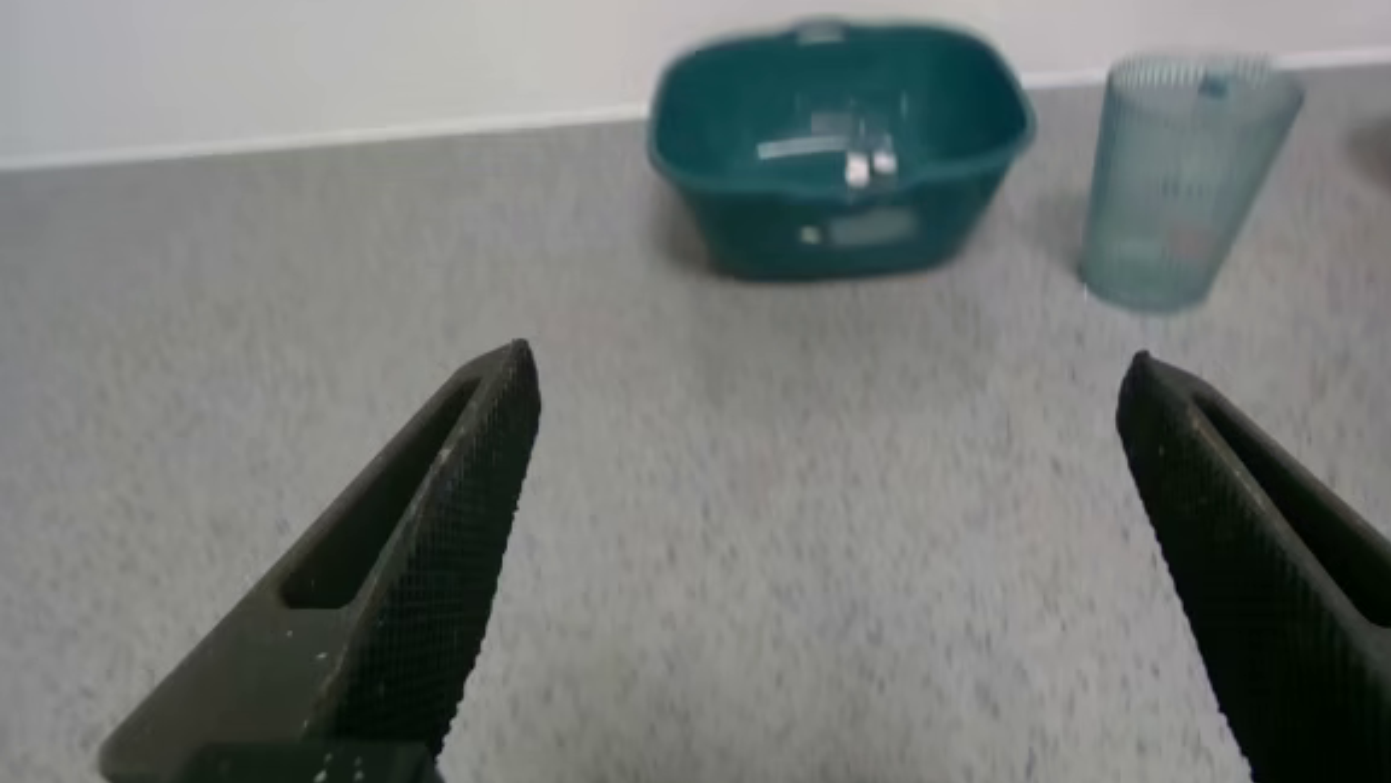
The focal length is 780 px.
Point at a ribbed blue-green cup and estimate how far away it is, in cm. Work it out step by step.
Pixel: (1184, 199)
Edges: (1168, 311), (1211, 55)
Apparent size = √((1211 − 1168)² + (311 − 55)²) = 260 px
Real size ≈ 13.2 cm
Distance from the camera = focal length × real size / apparent size = 780 × 13.2 / 260 = 39.6 cm
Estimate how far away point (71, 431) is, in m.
0.416
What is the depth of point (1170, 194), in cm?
36.5
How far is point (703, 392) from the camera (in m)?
0.399
